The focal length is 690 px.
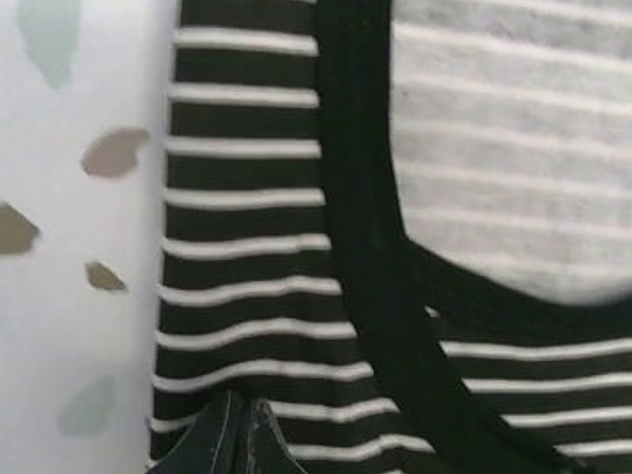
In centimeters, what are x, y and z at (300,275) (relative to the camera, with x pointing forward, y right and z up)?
(14.7, -0.4, -0.8)

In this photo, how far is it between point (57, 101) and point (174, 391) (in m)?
0.062

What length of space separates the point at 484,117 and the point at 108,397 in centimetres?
10.0

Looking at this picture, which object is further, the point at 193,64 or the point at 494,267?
the point at 494,267

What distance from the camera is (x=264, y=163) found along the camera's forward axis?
0.459 feet

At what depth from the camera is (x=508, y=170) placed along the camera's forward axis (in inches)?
6.21

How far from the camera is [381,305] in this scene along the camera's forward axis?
0.499ft

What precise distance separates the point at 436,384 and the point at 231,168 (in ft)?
0.225

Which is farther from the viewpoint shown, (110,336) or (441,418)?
(441,418)

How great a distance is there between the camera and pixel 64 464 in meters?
0.141

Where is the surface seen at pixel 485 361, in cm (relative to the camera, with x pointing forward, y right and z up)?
(16.5, 4.0, -3.0)

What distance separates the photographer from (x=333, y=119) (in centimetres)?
14.2

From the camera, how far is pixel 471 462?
165 mm

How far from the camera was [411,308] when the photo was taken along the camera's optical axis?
15.4cm

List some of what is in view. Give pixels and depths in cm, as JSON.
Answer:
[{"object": "flat strap", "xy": [232, 202], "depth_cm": 13.9}]

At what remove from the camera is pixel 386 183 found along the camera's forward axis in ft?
0.480

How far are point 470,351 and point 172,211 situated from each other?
0.077 metres
